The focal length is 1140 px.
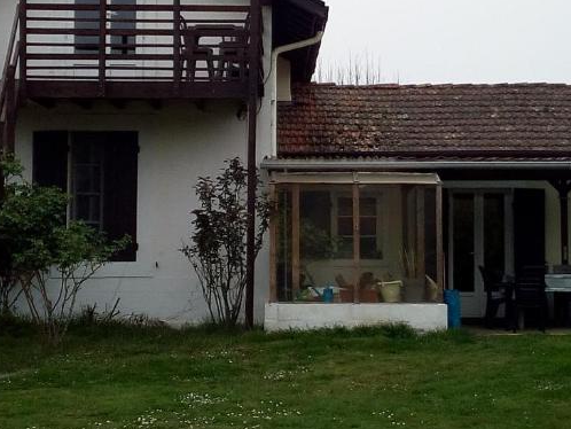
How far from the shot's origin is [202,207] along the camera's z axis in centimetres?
1568

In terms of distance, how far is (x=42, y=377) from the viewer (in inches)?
478

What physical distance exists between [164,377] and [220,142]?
465 centimetres

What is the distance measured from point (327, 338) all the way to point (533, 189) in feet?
16.5

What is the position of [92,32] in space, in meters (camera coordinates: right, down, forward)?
(-2.54, -2.40, 15.08)

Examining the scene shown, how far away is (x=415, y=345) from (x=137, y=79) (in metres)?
5.27

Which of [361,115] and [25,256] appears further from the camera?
[361,115]

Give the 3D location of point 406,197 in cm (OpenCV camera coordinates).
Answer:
(161, -22, 1508)

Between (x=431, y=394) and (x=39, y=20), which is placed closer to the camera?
(x=431, y=394)

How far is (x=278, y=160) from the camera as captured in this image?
51.4 ft

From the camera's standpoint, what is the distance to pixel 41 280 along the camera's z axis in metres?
14.4

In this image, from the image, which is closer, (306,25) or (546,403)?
(546,403)

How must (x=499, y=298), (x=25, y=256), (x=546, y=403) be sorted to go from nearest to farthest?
(x=546, y=403) → (x=25, y=256) → (x=499, y=298)

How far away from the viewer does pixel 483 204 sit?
17.6 metres

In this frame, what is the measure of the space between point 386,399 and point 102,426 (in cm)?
271

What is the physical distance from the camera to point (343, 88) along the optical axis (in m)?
19.6

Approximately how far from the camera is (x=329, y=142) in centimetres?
1756

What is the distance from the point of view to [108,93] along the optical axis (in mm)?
14844

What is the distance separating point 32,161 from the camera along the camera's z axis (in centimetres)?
1599

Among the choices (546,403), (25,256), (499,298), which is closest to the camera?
(546,403)

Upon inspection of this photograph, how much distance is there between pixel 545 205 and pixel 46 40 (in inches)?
310

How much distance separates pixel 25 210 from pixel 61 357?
1.81 metres

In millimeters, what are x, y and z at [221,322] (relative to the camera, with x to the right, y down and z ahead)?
(-848, 1451, 15395)
